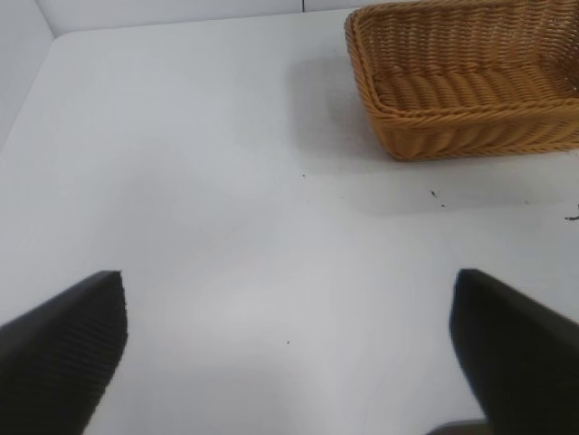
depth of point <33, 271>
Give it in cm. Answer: Its depth is about 40.7 centimetres.
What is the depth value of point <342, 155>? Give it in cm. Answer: Looks like 48.2 centimetres.
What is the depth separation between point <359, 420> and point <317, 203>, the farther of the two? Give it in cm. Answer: The gap is 11.5 centimetres.
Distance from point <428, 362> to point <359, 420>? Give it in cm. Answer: Around 6.8 centimetres, point to point.
